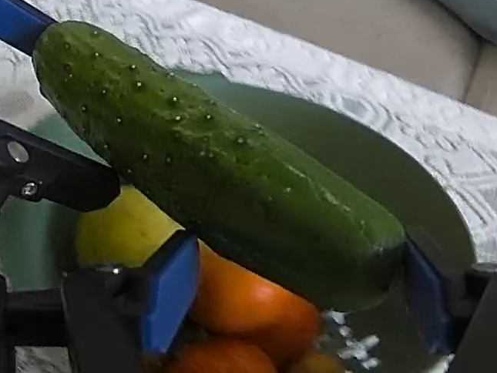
Question: Making a collage where they overlap and the real depth order is kept, which of the cucumber or the lemon goes in front?
Answer: The cucumber.

Question: To reach the cucumber starting at the lemon, which would be the wrong way to move in the image, left or right?
Answer: Left.

Question: From this camera angle, which side of the lemon should you avoid searching to find the cucumber: right or left?
Answer: Left.

Question: Suppose the cucumber and the lemon were aligned directly in front of the lens, one behind the other. Which would hide the other, the cucumber or the lemon?
Answer: The cucumber.

